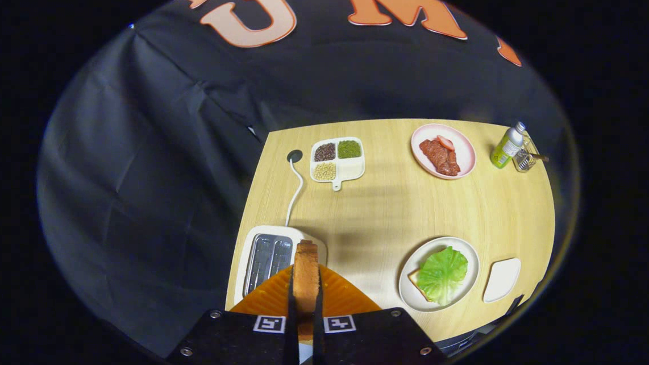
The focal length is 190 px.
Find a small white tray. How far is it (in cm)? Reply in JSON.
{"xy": [350, 165], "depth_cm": 49.3}
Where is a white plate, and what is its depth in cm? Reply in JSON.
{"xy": [411, 296], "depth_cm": 29.3}
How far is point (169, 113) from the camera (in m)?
0.565
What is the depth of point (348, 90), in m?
0.550
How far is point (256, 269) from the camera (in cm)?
29.7
